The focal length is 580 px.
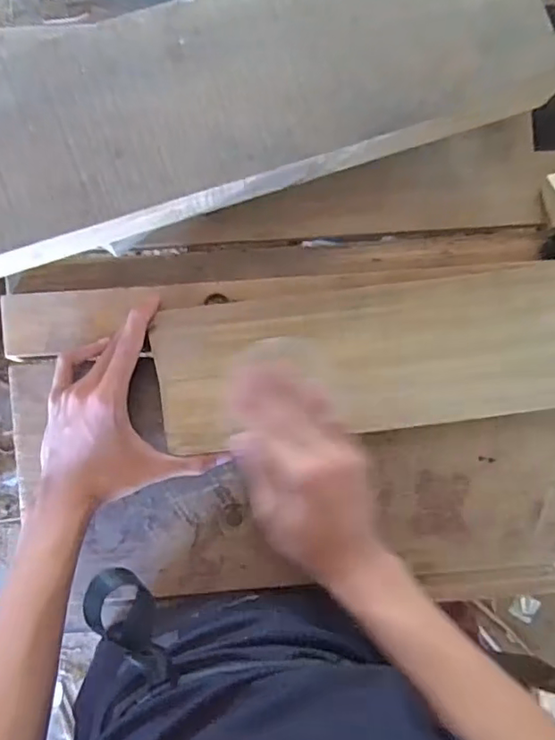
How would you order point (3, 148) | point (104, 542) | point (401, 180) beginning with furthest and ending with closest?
point (401, 180) > point (104, 542) > point (3, 148)

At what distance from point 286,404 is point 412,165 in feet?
0.78

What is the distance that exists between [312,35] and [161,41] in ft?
0.36

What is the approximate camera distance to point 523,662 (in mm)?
841

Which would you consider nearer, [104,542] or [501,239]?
[104,542]

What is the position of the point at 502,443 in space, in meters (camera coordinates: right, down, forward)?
(0.192, 0.066, 0.505)

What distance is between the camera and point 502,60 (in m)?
0.45

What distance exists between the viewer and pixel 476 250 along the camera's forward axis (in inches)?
21.18

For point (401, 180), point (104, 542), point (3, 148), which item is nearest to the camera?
point (3, 148)

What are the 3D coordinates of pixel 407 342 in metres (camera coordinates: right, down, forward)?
(0.102, -0.019, 0.470)

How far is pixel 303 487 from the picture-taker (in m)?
0.40

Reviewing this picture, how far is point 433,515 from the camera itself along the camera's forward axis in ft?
1.62

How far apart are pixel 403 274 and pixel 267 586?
28.8 centimetres

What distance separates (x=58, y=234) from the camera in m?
0.42

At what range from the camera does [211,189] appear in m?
0.43

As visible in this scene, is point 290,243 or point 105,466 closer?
point 105,466

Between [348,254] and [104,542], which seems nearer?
[104,542]

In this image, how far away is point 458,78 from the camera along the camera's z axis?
44.8 centimetres

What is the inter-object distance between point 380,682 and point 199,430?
0.715 ft

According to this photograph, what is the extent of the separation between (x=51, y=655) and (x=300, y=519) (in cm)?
20.0

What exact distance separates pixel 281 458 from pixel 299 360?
0.08 meters

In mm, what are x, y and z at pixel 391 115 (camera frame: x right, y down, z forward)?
(81, -182, 446)

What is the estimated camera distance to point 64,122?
42.0 centimetres
